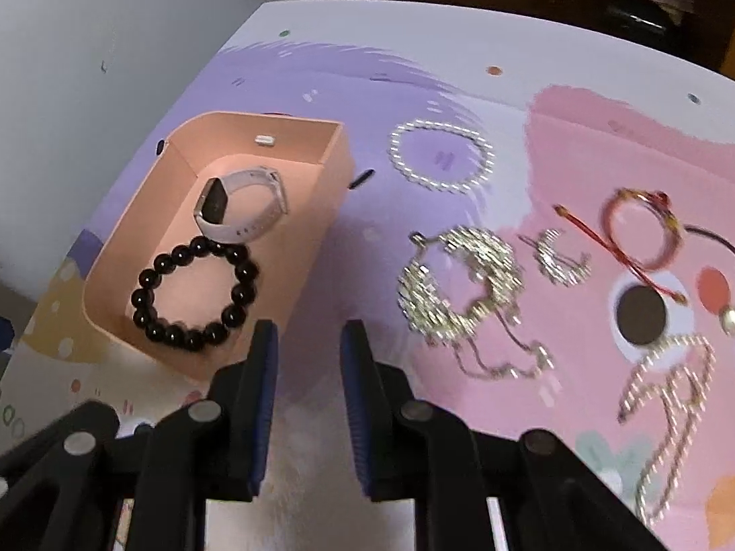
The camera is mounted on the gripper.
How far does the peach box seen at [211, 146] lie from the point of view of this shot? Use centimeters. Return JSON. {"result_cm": 32.2}
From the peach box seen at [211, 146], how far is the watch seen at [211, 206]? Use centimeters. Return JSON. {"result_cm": 6.6}
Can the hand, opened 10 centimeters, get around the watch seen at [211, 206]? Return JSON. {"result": true}
